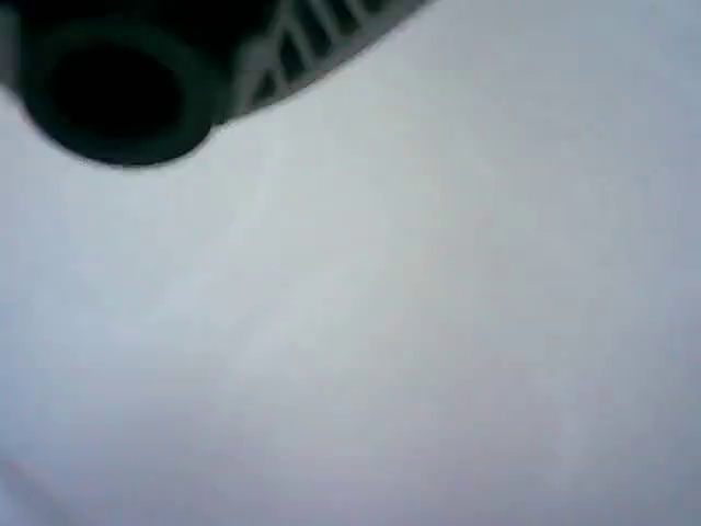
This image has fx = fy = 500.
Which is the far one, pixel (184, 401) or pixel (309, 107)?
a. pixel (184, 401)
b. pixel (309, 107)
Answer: a
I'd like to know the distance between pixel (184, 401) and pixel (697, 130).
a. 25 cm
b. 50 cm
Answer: a
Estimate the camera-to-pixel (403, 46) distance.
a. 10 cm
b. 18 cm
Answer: b
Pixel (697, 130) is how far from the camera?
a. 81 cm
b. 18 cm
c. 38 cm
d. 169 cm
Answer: b
